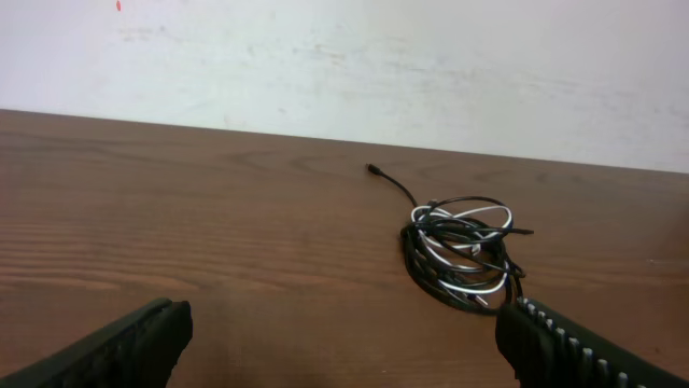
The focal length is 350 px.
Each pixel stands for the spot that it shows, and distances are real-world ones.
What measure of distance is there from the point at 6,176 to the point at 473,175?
0.620 m

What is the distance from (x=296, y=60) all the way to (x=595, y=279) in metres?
0.494

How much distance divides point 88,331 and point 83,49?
0.425 metres

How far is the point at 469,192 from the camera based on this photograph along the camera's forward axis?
532 mm

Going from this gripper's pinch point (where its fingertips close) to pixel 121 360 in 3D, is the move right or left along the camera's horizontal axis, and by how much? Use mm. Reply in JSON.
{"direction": "left", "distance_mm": 42}

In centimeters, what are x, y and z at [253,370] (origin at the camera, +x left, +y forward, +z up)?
(6.6, 24.6, -12.4)

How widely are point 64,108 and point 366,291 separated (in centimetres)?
52.9

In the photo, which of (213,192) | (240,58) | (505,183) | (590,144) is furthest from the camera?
(590,144)

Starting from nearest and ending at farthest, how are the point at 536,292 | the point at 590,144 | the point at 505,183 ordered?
the point at 536,292
the point at 505,183
the point at 590,144

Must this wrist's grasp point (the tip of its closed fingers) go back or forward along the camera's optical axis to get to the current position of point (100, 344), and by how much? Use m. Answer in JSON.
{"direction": "back", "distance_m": 0.029}

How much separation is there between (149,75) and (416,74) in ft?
1.353

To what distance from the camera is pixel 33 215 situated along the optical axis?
338mm

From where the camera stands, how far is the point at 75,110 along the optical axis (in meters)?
0.522

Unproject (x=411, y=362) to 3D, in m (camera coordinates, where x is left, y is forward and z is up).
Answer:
(-0.050, 0.272, -0.131)

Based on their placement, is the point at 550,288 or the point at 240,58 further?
the point at 240,58

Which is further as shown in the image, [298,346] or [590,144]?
[590,144]

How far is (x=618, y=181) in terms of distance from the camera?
2.239ft

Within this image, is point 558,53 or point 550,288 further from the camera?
point 558,53

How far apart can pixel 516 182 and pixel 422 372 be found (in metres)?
0.428

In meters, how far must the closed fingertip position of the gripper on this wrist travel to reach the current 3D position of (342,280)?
0.243

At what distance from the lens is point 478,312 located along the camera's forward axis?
12.91 inches

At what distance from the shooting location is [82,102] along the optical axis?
20.42 inches

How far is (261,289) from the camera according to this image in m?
0.308

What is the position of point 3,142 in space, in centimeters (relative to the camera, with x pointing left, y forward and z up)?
(43.0, 43.3, 6.4)

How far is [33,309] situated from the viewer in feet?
0.839

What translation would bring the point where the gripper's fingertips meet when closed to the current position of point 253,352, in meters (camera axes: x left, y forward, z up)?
(0.068, 0.162, -0.083)

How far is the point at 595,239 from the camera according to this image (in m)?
0.480
